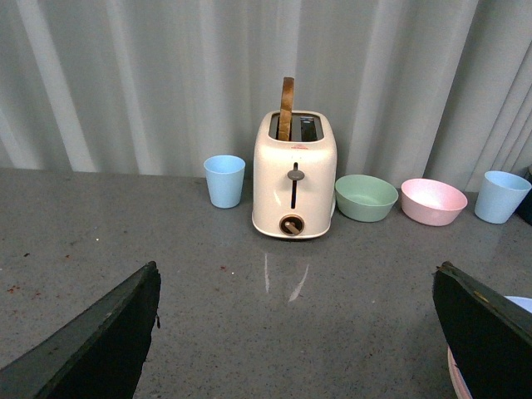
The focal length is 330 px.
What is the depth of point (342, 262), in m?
0.524
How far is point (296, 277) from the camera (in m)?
0.493
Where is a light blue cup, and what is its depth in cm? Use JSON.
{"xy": [224, 180], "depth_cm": 60.7}
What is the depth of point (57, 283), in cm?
46.7
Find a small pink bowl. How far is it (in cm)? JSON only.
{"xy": [431, 209], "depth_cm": 59.8}
